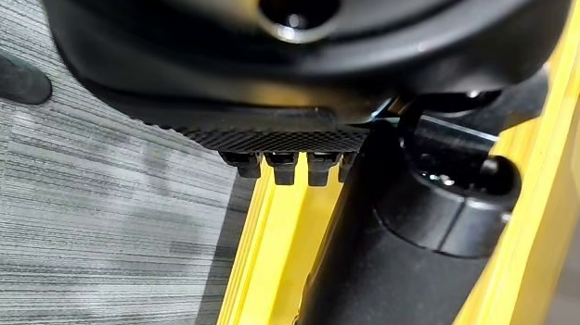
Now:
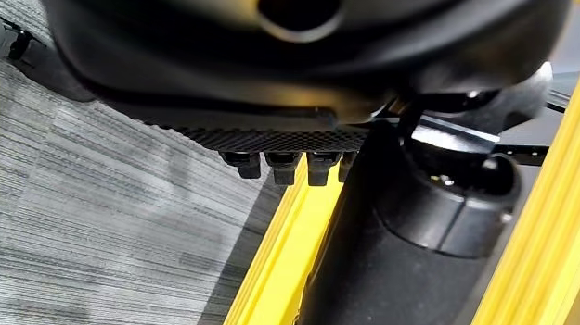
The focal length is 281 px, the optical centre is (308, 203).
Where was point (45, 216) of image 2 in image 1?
[25, 226]
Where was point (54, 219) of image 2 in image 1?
[35, 228]
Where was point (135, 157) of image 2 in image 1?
[102, 154]
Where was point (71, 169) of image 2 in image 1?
[41, 175]
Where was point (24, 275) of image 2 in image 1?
[19, 286]
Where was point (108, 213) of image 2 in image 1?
[88, 214]
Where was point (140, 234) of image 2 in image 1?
[125, 230]
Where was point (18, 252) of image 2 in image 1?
[7, 265]
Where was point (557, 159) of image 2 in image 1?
hidden
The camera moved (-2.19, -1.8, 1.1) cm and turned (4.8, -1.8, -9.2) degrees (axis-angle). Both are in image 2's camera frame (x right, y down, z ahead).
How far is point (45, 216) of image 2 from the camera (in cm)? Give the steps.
Match in image 1: (25, 226)
Lens distortion: small
Corrected for the turn = (25, 226) rotated by (-4.8, 1.8, 9.2) degrees = (39, 205)
Parallax in y = 205 - 216 = -11 px
Pixels from centre = 205 - 203 = 2 px
Depth = (focal length × move down - pixels from centre × move ahead) / parallax = (281 × (-1.8) - 2 × 1.1) / (-11) = (-505.8 - 2.2) / (-11) = -508 / (-11) = 46.2 cm
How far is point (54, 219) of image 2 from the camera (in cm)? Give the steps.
Match in image 1: (35, 228)
Lens distortion: small
Corrected for the turn = (35, 228) rotated by (-4.8, 1.8, 9.2) degrees = (48, 208)
Parallax in y = 208 - 219 = -11 px
Pixels from centre = 208 - 203 = 5 px
Depth = (focal length × move down - pixels from centre × move ahead) / parallax = (281 × (-1.8) - 5 × 1.1) / (-11) = (-505.8 - 5.5) / (-11) = -511.3 / (-11) = 46.5 cm
